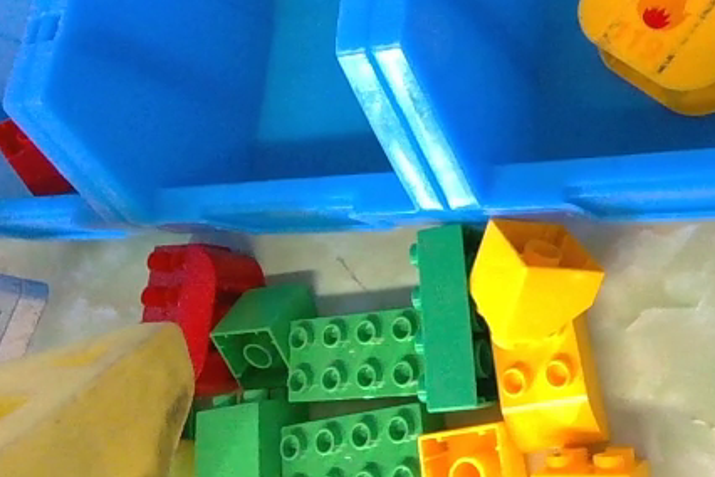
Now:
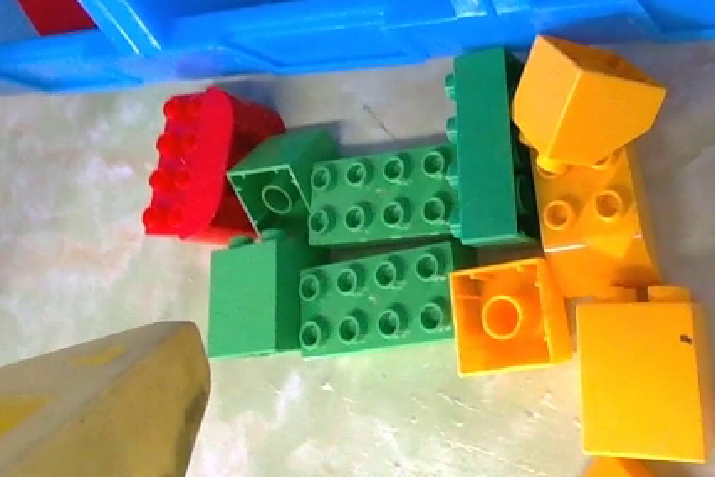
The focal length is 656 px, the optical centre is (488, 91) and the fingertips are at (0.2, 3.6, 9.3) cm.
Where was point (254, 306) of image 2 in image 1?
[238, 466]
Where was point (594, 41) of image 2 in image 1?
[541, 220]
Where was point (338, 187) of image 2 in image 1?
[314, 347]
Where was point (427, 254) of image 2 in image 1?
[398, 417]
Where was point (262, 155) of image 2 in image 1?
[243, 313]
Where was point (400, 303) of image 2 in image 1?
[374, 462]
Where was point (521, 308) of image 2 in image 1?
[483, 470]
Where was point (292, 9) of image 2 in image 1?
[267, 189]
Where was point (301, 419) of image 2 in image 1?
out of view
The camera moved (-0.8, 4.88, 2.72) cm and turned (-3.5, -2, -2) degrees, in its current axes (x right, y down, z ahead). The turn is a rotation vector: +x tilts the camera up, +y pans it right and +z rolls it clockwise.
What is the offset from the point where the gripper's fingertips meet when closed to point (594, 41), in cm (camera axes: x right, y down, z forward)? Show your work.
Same point in image 1: (541, 220)
Lens distortion: small
Corrected for the turn = (541, 220) rotated by (3.5, 2, 2) degrees = (560, 181)
Shift in y = 181 - 41 = 140 px
Pixels from centre = 181 - 91 = 90 px
Depth = (focal length * move down - pixels from centre * move ahead) / shift = (656 * 4.88 - 90 * 2.72) / 140 = (3201.28 - 244.8) / 140 = 2956.48 / 140 = 21.1 cm
Right of the camera = (x - centre x) * depth / focal length = (594 - 488) * 21.1 / 656 = 3.4 cm
Down from the camera = (y - centre y) * depth / focal length = (41 - 91) * 21.1 / 656 = -1.6 cm
From the fingertips = (right, down, depth) - fingertips = (3.4, -1.6, 21.1) - (0.2, 3.6, 9.3) = (3.2, -5.2, 11.8) cm
Between the fingers? no
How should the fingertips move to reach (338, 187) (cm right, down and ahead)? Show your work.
Same point in image 1: (314, 347)
Lens distortion: small
Corrected for the turn = (314, 347) rotated by (3.5, 2, 2) degrees = (334, 294)
Shift in y = 294 - 187 = 107 px
Pixels from centre = 294 - 91 = 203 px
Depth = (focal length * move down - pixels from centre * move ahead) / shift = (656 * 4.88 - 203 * 2.72) / 107 = (3201.28 - 552.16) / 107 = 2649.12 / 107 = 24.8 cm
Right of the camera = (x - centre x) * depth / focal length = (338 - 488) * 24.8 / 656 = -5.7 cm
Down from the camera = (y - centre y) * depth / focal length = (187 - 91) * 24.8 / 656 = 3.6 cm
From the fingertips = (right, down, depth) - fingertips = (-5.7, 3.6, 24.8) - (0.2, 3.6, 9.3) = (-5.9, 0.0, 15.5) cm
Between the fingers? no
